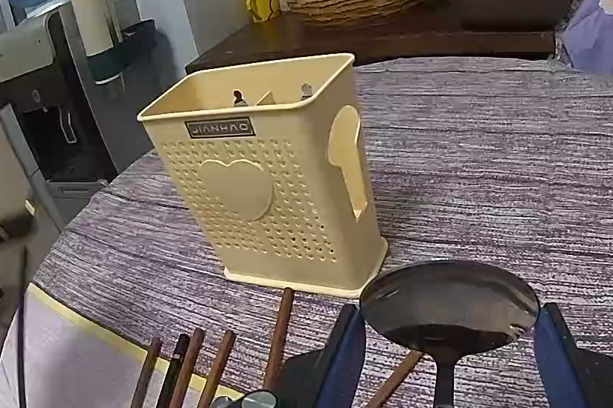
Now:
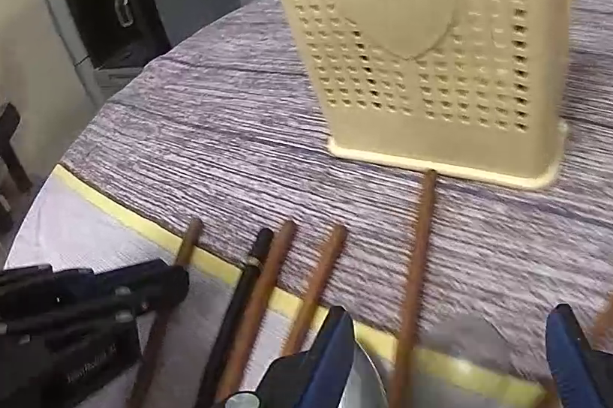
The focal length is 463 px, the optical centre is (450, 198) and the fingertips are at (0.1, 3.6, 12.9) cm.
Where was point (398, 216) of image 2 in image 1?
[267, 322]
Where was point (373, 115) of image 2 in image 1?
[245, 253]
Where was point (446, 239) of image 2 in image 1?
[295, 336]
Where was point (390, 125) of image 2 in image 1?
[256, 259]
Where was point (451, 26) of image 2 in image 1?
[272, 201]
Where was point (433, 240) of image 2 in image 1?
[287, 337]
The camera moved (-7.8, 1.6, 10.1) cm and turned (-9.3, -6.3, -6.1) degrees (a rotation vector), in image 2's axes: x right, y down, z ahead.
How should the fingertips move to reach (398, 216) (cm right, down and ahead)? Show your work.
Match in image 1: (267, 322)
Lens distortion: too large to triangulate
Depth ≈ 22.8 cm
Right of the camera = (x - centre x) · depth / focal length = (398 - 450) · 22.8 / 463 = -2.6 cm
Down from the camera = (y - centre y) · depth / focal length = (216 - 198) · 22.8 / 463 = 0.9 cm
From the fingertips = (right, down, depth) - fingertips = (-2.6, 0.9, 22.8) - (0.1, 3.6, 12.9) = (-2.7, -2.7, 9.9) cm
Between the fingers? no
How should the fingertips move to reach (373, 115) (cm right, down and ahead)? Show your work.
Match in image 1: (245, 253)
Lens distortion: too large to triangulate
Depth ≈ 23.6 cm
Right of the camera = (x - centre x) · depth / focal length = (373 - 450) · 23.6 / 463 = -3.9 cm
Down from the camera = (y - centre y) · depth / focal length = (115 - 198) · 23.6 / 463 = -4.2 cm
From the fingertips = (right, down, depth) - fingertips = (-3.9, -4.2, 23.6) - (0.1, 3.6, 12.9) = (-4.0, -7.8, 10.7) cm
Between the fingers? no
